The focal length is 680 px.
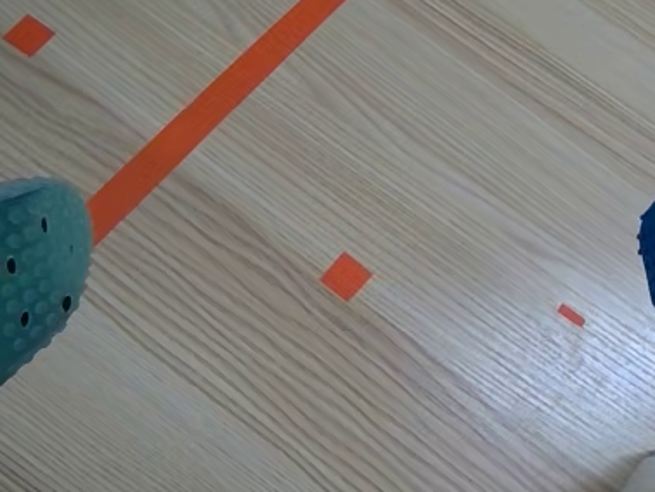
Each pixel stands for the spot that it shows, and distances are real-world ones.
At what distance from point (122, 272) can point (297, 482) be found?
0.130 metres

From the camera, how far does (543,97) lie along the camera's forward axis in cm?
39.2

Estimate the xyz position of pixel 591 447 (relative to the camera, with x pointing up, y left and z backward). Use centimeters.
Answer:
(-10.2, -13.3, -33.4)

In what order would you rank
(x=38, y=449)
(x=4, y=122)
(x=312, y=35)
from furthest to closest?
(x=312, y=35) > (x=4, y=122) > (x=38, y=449)

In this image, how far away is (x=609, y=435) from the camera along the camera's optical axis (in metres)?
0.336

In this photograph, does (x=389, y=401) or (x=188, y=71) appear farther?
(x=188, y=71)

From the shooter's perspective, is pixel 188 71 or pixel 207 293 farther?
pixel 188 71

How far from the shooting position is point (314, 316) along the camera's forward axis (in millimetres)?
346

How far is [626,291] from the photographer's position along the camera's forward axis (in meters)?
0.359

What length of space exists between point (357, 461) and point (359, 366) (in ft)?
0.144

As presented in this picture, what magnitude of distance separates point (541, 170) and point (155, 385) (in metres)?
0.232

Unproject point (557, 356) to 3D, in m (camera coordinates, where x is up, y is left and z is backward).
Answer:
(-0.058, -0.120, -0.347)

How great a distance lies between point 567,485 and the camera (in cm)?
32.8

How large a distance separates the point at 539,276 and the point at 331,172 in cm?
12.6

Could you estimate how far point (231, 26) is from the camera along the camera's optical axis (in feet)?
1.288

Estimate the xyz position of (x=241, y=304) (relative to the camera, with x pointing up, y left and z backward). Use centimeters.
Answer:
(-2.8, 4.1, -34.6)

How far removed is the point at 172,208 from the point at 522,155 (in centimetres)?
19.4

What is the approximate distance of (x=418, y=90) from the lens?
1.273ft

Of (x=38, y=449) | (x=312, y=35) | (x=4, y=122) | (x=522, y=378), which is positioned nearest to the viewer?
(x=38, y=449)

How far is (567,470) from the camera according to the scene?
13.00 inches

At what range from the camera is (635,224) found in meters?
0.371

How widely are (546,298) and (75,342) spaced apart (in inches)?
9.20
